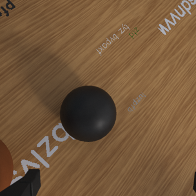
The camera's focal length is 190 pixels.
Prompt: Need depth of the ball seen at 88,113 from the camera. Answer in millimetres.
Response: Roughly 168 millimetres from the viewpoint.

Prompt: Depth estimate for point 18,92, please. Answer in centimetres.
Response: Approximately 21.0 centimetres.

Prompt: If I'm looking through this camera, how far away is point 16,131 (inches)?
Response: Roughly 7.9 inches.

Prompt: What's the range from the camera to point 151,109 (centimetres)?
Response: Roughly 25.5 centimetres.

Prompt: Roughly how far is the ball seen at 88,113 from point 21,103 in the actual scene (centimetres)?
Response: It's about 8.6 centimetres.

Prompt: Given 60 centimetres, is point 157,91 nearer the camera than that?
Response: yes

